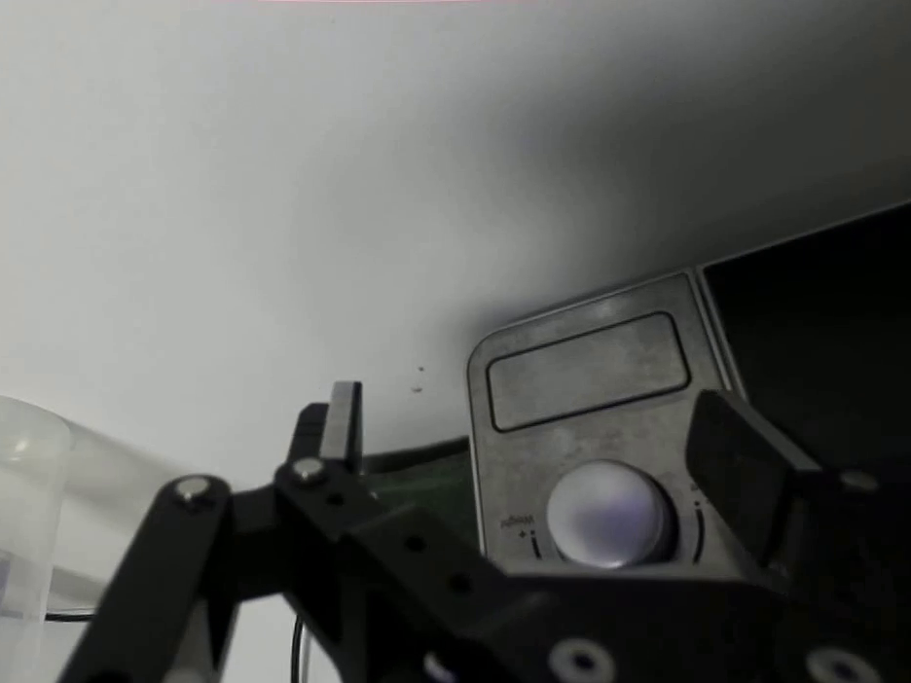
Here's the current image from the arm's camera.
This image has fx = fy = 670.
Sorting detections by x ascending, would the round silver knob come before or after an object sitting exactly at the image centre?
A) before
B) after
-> B)
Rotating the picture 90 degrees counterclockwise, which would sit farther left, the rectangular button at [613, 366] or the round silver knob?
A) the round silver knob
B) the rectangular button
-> B)
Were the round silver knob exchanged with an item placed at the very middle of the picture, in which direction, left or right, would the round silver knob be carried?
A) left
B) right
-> A)
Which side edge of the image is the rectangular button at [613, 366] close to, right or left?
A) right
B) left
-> A)
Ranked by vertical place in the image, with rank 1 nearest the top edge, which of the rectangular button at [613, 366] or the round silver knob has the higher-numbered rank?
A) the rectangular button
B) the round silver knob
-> B)
